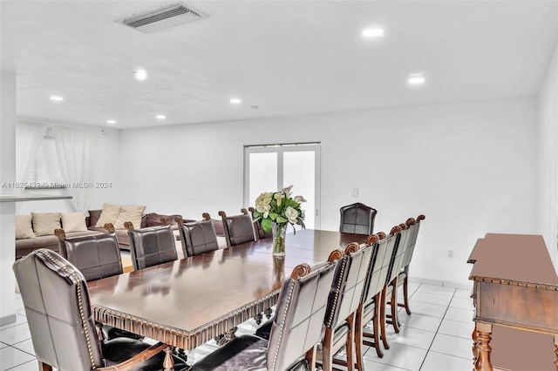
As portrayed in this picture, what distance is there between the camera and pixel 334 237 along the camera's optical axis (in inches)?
167

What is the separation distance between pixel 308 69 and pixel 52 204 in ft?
20.2

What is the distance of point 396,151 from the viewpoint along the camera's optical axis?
5578 millimetres

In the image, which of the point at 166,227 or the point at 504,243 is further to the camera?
the point at 166,227

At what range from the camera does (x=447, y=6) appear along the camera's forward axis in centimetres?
228

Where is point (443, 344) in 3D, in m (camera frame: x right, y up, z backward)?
(1.47, -1.42, -3.35)

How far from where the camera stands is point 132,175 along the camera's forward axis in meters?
8.35

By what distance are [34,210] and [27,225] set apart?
737mm

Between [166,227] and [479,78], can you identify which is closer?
[166,227]

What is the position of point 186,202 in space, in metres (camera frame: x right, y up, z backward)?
(-1.88, -0.34, -7.60)

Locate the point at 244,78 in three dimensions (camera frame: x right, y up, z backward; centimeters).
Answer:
(-37, 113, -398)

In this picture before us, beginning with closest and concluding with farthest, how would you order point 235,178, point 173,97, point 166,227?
point 166,227 → point 173,97 → point 235,178

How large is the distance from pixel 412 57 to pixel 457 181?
8.43 feet

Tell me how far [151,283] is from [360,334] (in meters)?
1.55

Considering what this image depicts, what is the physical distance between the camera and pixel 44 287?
5.34ft

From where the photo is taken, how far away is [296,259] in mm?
2998

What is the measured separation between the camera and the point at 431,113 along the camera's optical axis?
210 inches

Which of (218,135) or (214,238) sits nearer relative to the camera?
(214,238)

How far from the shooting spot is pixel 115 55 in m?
3.26

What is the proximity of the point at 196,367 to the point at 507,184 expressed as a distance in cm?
465

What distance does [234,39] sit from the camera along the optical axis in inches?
112

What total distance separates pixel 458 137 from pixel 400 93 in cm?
122

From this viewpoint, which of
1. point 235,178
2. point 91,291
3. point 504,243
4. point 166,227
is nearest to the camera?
point 91,291
